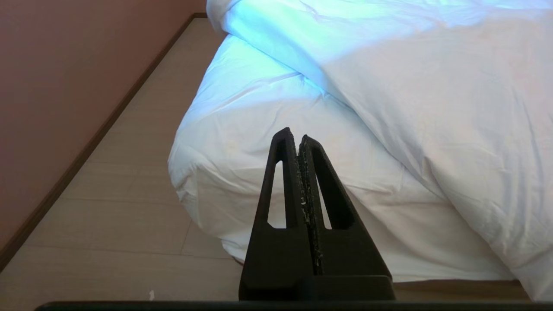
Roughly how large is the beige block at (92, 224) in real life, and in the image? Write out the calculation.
Real size ≈ 53.0 cm
Edge pixels: (40, 221), (187, 230)
Apparent size = √((187 - 40)² + (230 - 221)²) = 147 px
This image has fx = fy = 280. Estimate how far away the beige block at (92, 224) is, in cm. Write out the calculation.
Depth = focal length × real size / apparent size = 280 × 53.0 / 147 = 101.0 cm
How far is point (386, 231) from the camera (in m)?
0.470
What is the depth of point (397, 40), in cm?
49.3
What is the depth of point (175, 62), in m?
1.798
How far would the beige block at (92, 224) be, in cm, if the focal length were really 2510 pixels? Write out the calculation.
Depth = focal length × real size / apparent size = 2510 × 53.0 / 147 = 905.0 cm
